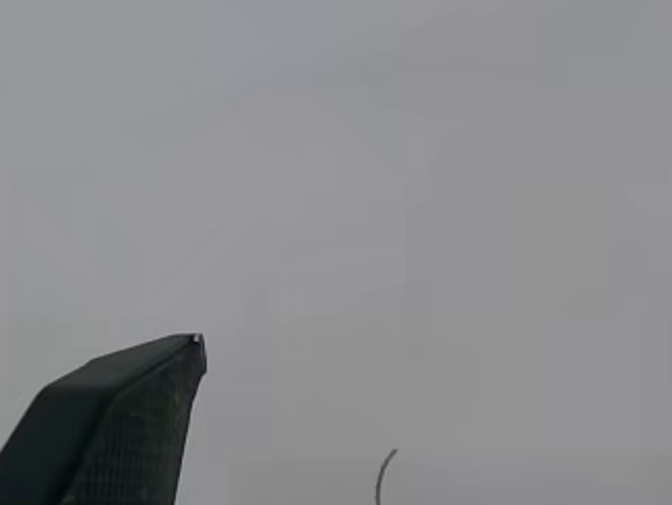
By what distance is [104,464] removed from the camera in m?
0.072

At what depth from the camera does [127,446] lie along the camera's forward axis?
78mm

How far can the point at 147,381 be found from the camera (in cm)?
8.5

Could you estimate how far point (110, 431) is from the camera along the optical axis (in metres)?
0.075

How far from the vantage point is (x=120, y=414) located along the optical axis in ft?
0.253
